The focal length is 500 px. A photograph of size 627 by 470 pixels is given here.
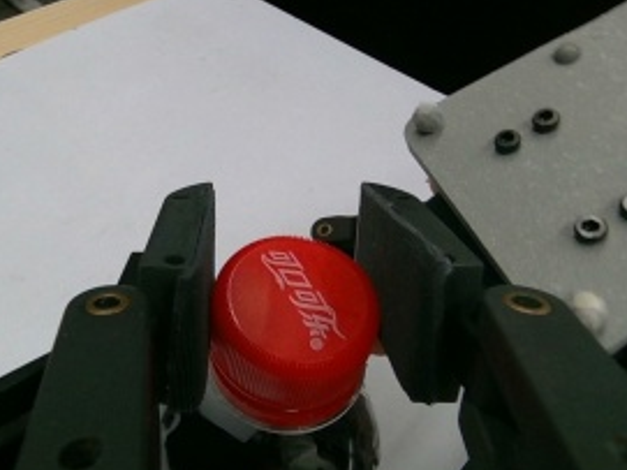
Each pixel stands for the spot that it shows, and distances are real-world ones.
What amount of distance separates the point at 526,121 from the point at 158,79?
0.407m

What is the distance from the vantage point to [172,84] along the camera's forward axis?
437 mm

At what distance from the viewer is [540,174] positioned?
8.9 cm

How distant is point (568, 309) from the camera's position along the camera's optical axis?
0.267 ft

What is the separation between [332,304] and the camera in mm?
94

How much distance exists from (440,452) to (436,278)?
236 millimetres

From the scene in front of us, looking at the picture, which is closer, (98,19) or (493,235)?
(493,235)

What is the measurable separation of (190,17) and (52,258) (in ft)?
1.054

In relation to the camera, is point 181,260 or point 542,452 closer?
point 542,452

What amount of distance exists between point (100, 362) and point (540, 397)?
0.051 metres

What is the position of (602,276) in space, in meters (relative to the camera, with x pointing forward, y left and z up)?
(0.079, -0.042, -0.006)

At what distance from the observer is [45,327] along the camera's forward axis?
0.279 meters

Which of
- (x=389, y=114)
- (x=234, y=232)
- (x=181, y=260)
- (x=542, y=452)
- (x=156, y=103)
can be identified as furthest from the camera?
(x=389, y=114)

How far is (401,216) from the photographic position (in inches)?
3.67

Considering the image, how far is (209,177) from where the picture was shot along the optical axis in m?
0.376

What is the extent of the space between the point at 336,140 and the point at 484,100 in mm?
335

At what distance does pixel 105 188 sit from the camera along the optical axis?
35.0 cm

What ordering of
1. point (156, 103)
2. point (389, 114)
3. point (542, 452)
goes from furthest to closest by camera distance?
point (389, 114), point (156, 103), point (542, 452)

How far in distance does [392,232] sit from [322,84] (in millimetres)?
407

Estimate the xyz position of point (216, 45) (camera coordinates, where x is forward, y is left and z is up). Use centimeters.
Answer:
(48.7, 9.8, 18.9)

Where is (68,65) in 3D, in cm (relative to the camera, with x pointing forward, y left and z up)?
(42.9, 22.3, 15.4)

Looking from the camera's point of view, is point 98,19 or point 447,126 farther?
point 98,19

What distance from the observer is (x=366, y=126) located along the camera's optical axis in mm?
448
